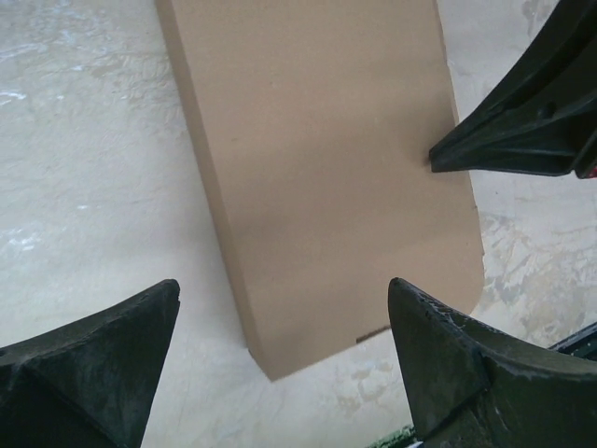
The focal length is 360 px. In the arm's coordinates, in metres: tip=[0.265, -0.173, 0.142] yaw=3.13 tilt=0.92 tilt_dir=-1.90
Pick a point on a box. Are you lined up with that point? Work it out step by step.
Box: at (318, 100)
Going straight down, the gripper lands at: (243, 273)
Offset right in the picture ≈ 0.044 m
Offset up in the picture ≈ 0.106 m
Picture right, in the arm's axes = (cos(yaw), sin(yaw)) = (cos(3.13), sin(3.13)) = (-1.000, 0.012)
Picture up, in the arm's axes = (-sin(yaw), cos(yaw)) = (-0.012, -1.000)
Move = offset right × picture right + offset up × picture up = 0.044 × (-1.000, 0.012) + 0.106 × (-0.012, -1.000) = (-0.045, -0.105) m
Goal = tip + move = (0.265, -0.173) + (-0.045, -0.105) = (0.220, -0.278) m
Distance to move = √((-0.045)² + (-0.105)²) = 0.114 m
Lined up (within 0.02 m)? 0.114 ≥ 0.02, so no
